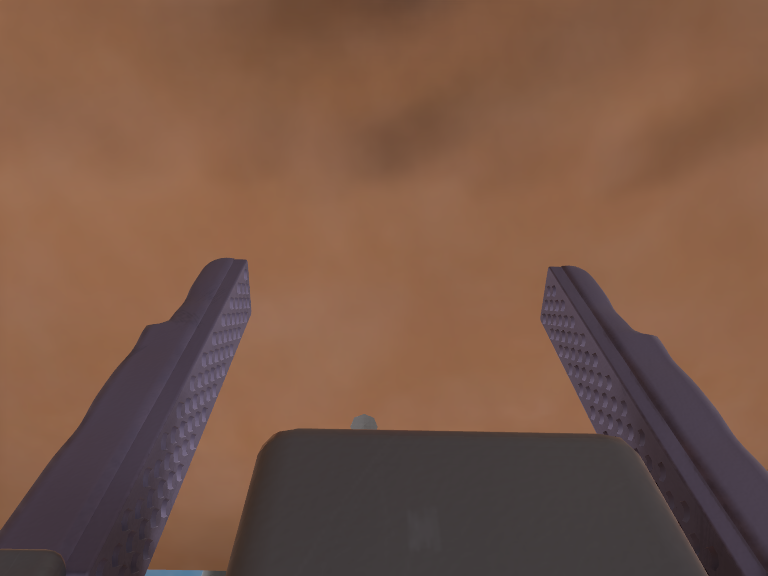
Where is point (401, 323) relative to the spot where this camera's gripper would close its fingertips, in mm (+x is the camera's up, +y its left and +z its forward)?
(-13, -3, 60)

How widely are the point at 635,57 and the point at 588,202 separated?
1.86 inches

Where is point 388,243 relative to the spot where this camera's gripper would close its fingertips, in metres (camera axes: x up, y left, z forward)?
(0.016, 0.002, 0.046)

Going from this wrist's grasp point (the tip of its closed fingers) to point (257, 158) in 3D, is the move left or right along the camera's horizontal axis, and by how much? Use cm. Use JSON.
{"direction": "left", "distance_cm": 4.5}

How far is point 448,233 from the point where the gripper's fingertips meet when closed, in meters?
0.052

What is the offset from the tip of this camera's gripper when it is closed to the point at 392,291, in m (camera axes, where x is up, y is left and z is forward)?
(-0.001, 0.001, 0.054)

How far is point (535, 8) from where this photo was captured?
0.182 meters

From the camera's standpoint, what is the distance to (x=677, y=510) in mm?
92

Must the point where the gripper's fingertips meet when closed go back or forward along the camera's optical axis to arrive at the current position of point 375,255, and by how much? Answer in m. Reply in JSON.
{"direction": "forward", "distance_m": 0.048}

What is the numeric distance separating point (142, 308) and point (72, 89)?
0.256ft

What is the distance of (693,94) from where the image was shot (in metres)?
0.193

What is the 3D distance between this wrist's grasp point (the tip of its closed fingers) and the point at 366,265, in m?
0.051

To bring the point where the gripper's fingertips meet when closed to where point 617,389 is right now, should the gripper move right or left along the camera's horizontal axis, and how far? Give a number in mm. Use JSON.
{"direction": "right", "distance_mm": 41}

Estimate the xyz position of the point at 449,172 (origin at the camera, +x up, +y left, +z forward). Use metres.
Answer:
(0.039, -0.022, 0.204)

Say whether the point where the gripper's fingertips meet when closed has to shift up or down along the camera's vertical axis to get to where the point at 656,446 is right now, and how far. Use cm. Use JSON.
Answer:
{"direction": "down", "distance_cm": 2.6}

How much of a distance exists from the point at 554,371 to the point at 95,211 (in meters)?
0.178

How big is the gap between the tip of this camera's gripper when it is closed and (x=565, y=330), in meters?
0.046

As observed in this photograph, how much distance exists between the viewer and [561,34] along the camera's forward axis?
18.5cm

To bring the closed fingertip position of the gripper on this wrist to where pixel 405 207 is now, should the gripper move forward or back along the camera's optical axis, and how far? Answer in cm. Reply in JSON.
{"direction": "forward", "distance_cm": 4.0}

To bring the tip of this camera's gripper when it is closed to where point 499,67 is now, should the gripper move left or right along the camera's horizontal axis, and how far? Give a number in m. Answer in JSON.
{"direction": "right", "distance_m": 0.032}
